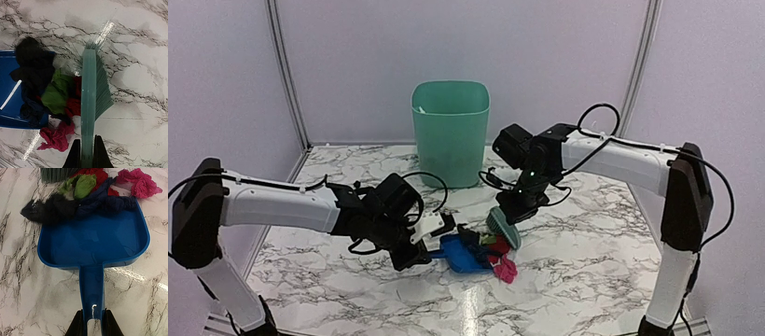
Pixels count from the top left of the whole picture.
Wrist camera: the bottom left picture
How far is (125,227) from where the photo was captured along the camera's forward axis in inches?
5.40

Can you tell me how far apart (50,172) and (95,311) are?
0.20 m

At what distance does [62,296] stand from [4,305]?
0.378 ft

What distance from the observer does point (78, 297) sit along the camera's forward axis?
0.486ft

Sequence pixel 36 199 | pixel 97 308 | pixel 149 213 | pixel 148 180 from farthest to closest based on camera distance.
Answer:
pixel 36 199 > pixel 149 213 > pixel 148 180 > pixel 97 308

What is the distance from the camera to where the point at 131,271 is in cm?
14.5

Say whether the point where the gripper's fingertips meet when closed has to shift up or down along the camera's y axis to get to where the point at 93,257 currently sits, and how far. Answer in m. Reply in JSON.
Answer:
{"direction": "up", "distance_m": 0.048}

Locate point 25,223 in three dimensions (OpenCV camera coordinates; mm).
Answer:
(-95, -46, 173)

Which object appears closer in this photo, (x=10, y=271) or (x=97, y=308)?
(x=97, y=308)

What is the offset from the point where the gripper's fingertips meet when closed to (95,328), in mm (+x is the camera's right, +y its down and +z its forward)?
(6, 50, 48)

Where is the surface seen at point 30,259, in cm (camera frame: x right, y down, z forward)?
(-7.9, 1.1, 16.3)

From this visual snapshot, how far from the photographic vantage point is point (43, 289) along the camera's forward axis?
155 millimetres

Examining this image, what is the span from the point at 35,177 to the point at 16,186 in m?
0.05

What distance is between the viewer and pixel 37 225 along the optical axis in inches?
6.68

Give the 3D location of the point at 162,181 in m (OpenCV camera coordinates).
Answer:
(0.142, -0.132, 0.157)

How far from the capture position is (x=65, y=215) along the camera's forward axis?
0.13 metres

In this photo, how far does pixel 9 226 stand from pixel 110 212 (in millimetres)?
169

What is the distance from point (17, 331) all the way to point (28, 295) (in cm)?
7.8

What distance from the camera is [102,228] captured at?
0.14 m

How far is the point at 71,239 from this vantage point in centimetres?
14.4

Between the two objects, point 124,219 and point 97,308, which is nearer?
point 97,308

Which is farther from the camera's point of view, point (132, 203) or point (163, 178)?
point (163, 178)

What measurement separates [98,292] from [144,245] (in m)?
0.06

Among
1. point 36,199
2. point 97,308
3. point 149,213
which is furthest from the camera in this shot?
point 36,199

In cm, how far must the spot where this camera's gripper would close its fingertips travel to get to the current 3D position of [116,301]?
6.2

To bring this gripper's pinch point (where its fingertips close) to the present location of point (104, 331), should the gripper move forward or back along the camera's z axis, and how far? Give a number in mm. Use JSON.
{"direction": "back", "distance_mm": 29}

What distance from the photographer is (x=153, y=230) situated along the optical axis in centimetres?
14.8
